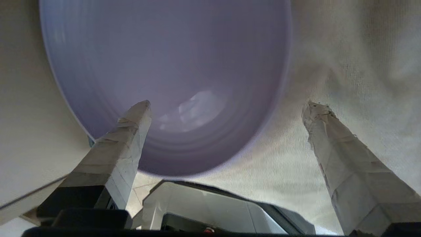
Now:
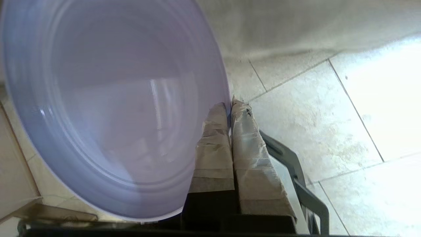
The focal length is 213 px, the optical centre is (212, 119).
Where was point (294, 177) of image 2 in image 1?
out of view
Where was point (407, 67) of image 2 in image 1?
out of view
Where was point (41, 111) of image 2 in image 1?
out of view
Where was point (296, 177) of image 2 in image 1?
out of view
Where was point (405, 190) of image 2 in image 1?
out of view
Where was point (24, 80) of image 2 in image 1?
out of view
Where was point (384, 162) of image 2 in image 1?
out of view
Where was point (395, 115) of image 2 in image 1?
out of view
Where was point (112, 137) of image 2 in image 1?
out of view
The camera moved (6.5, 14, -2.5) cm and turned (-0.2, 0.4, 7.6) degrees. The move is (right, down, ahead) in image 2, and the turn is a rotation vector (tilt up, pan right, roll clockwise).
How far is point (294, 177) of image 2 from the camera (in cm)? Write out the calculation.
Match in image 1: out of view, so can't triangulate
Estimated depth ~ 46.1 cm
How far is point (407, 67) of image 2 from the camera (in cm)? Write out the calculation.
Match in image 1: out of view, so can't triangulate
Estimated depth ~ 50.1 cm
